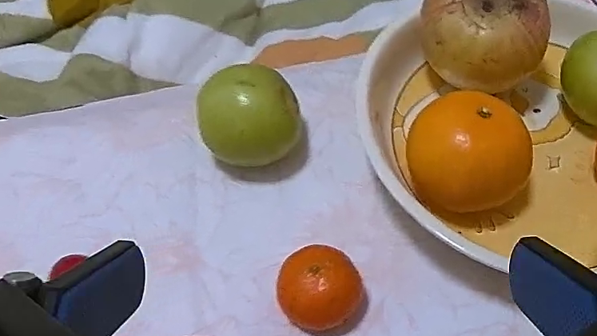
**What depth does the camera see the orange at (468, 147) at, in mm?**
Roughly 255 mm from the viewpoint.

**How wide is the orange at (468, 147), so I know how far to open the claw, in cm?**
Probably around 5.8 cm.

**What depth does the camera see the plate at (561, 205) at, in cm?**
Close to 28.3 cm.

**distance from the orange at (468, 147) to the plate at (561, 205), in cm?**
I'd say 7.1 cm.

